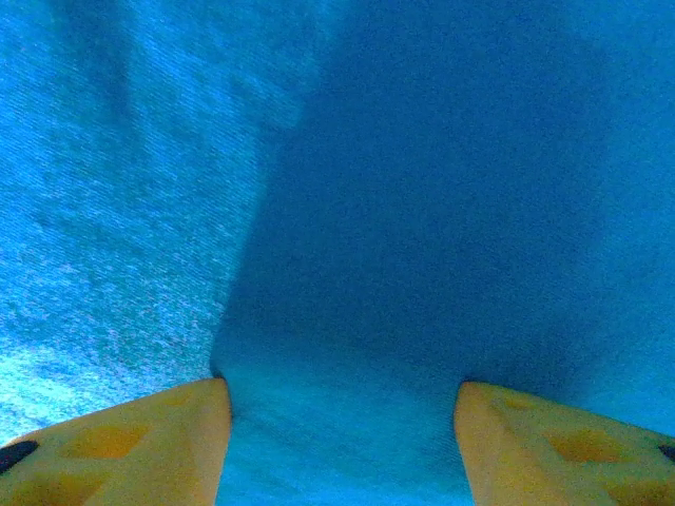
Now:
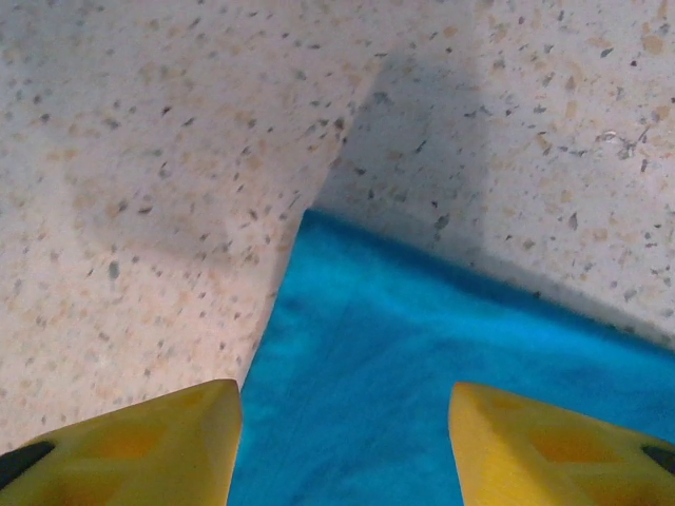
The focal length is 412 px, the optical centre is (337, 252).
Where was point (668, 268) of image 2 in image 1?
out of view
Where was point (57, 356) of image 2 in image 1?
out of view
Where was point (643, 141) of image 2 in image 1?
out of view
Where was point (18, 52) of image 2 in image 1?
out of view
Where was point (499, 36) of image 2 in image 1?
out of view
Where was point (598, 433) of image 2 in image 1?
on the gripper
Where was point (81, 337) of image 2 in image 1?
out of view
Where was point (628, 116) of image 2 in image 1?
out of view
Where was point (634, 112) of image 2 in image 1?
out of view
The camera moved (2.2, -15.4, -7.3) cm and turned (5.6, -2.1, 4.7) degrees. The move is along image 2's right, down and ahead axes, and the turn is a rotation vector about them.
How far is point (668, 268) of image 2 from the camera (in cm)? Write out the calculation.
Match in image 1: out of view, so can't triangulate
Estimated depth: about 10.6 cm
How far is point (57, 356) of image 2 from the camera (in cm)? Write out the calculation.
Match in image 1: out of view, so can't triangulate
Estimated depth: about 12.9 cm
